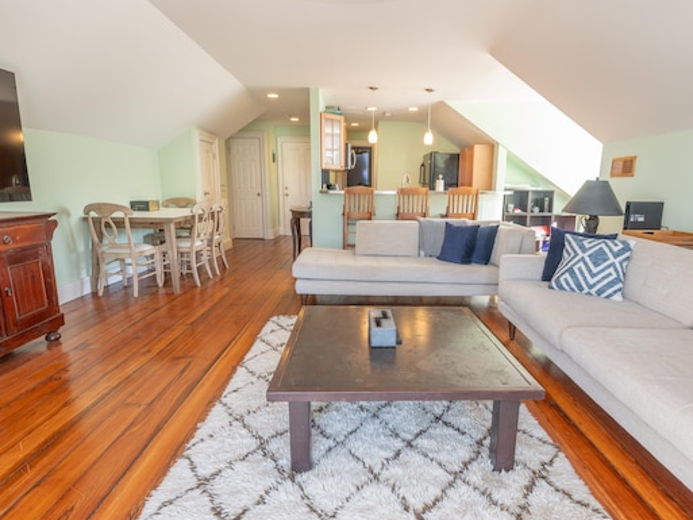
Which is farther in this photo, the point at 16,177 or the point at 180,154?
the point at 180,154

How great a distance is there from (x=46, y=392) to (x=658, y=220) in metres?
4.42

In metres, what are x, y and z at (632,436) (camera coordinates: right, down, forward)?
(1.20, 0.74, 1.55)

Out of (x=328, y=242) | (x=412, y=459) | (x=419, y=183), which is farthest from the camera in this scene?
(x=419, y=183)

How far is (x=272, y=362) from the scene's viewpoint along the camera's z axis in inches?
96.5

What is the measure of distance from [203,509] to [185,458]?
311 millimetres

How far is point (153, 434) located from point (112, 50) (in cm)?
307

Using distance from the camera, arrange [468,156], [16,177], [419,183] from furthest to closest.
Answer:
[419,183], [468,156], [16,177]

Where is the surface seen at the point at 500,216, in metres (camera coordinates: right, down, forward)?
(2.25, -0.63, 5.52)

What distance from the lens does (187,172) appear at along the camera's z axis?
18.5 feet

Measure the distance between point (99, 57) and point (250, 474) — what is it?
11.2ft

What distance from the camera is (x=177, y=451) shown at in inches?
64.8

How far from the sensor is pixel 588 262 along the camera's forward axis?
2373mm

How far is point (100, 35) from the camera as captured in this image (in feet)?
9.92

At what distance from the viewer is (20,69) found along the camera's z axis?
293 cm

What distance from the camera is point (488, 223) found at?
3776 millimetres

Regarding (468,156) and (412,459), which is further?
(468,156)

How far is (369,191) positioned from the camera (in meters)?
4.92

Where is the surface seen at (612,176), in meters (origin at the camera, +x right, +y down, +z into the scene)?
(2.70, -0.85, 3.79)

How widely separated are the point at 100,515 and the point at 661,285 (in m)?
2.81

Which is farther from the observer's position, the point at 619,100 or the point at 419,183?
the point at 419,183

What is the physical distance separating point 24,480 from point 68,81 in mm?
3087

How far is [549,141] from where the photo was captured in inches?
219
